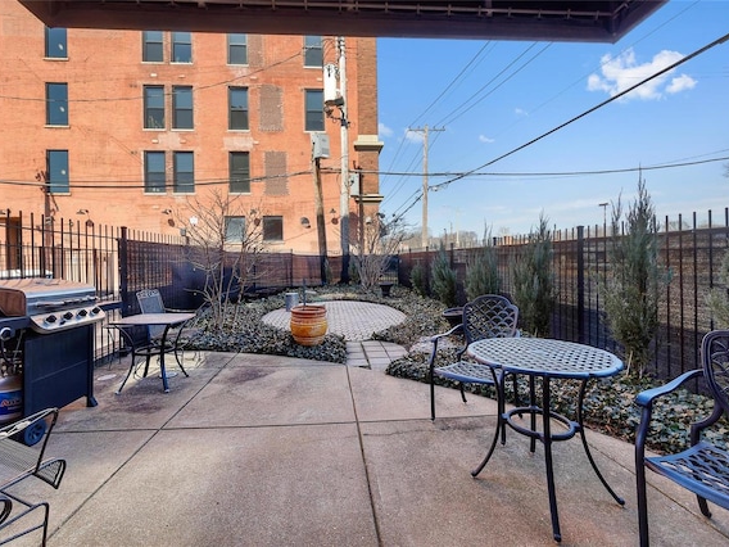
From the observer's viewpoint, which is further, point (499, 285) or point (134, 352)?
point (499, 285)

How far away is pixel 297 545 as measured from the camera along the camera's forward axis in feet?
5.87

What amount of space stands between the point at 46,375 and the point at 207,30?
9.85ft

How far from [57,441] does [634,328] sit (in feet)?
17.1

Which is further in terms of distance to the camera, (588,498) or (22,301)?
(22,301)

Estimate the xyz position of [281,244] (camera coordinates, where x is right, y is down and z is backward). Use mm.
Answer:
(-4080, -1419, -18537)

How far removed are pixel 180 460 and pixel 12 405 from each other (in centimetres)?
139

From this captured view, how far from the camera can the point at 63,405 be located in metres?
3.06

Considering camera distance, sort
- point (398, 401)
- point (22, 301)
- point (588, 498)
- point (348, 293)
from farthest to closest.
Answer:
point (348, 293) → point (398, 401) → point (22, 301) → point (588, 498)

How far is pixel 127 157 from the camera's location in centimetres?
1720

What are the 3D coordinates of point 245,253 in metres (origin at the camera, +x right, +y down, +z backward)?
(-2.40, -0.40, -7.58)

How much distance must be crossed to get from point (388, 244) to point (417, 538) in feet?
43.4

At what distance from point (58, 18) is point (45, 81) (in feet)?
64.8

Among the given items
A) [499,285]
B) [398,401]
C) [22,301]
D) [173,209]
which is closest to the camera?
[22,301]

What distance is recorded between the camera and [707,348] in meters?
1.88

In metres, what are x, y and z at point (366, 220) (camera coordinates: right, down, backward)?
(0.08, -2.66, -19.00)

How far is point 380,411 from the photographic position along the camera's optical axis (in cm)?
334

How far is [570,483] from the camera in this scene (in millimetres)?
2301

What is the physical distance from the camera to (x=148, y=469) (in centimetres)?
241

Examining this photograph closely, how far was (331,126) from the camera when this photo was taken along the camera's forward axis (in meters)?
18.4

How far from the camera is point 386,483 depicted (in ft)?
7.47

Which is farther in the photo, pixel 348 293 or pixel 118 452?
pixel 348 293

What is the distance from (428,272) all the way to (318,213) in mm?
6597
